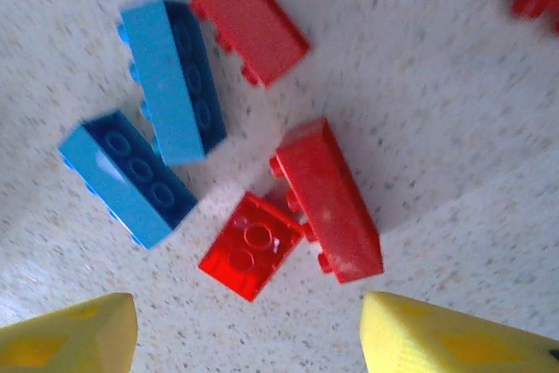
In this wrist photo, which way must the blue lego at (159, 29) be shifted sideways to sit at the horizontal centre?
1: right
2: left
1: right
Should the gripper move down or up in the image if it needs to back off from the blue lego at (159, 29)?
1: down
2: up
1: down
